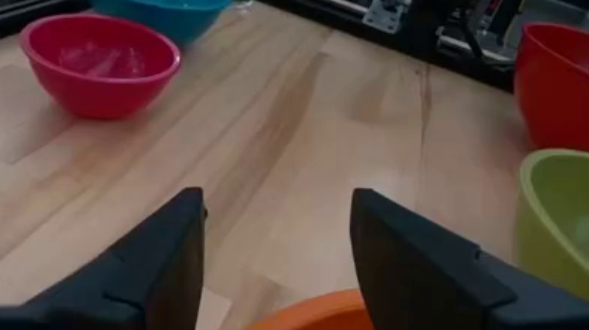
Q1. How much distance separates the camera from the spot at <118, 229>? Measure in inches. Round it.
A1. approx. 11 inches

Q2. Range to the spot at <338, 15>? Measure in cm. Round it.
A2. approx. 73 centimetres

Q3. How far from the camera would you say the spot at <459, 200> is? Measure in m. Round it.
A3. approx. 0.43 metres

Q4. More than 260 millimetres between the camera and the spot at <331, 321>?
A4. no

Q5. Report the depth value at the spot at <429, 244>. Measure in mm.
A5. approx. 81 millimetres

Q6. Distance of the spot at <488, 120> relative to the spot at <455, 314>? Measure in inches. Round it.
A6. approx. 23 inches

